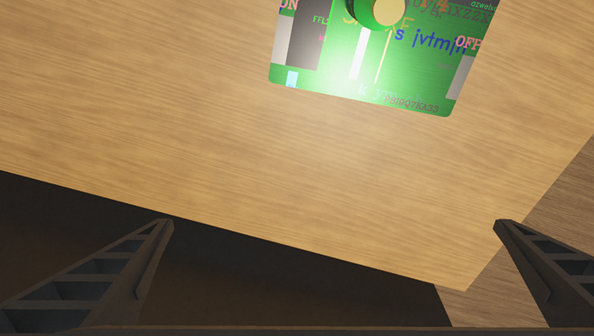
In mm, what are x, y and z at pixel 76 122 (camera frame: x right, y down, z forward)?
(-338, -69, 546)

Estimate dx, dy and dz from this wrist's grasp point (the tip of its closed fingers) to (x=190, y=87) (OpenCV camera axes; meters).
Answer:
(-0.168, -0.136, 0.405)

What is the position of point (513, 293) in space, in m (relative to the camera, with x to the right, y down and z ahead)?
(1.148, 0.662, 1.884)

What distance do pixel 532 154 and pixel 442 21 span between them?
275 mm

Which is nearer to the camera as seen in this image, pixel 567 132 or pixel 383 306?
pixel 567 132

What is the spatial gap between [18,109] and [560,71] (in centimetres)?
80.0

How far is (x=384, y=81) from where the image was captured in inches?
20.35

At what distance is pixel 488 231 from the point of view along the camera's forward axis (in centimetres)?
65.3

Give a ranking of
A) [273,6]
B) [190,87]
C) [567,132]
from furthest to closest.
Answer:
[567,132], [190,87], [273,6]

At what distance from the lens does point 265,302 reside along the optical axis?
63.9 centimetres

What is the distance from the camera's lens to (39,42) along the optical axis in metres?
0.489

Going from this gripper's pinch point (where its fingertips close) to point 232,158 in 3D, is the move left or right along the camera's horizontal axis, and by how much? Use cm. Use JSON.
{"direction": "left", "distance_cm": 11.7}

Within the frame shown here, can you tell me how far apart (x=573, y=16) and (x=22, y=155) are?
2.749 feet

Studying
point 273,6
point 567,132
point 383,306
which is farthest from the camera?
point 383,306

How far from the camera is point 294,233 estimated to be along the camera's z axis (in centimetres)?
65.3

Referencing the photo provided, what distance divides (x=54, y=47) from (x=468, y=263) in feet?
2.560

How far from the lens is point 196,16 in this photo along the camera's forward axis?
0.474 meters

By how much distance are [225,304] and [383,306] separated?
32.9 cm

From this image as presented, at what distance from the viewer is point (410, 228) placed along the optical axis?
64.9 cm

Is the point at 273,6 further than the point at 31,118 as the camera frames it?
No

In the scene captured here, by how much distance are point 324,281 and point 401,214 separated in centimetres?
22.5

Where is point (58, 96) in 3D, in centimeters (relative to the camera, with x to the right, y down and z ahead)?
(-35.2, -10.6, 52.5)

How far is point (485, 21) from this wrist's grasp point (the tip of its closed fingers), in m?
0.487

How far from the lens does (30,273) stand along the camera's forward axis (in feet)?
1.768

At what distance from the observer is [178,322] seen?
55.1cm

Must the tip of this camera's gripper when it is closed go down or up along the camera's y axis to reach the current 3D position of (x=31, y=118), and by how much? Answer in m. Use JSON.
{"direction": "up", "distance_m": 0.093}

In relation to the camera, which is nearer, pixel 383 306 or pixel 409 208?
pixel 409 208
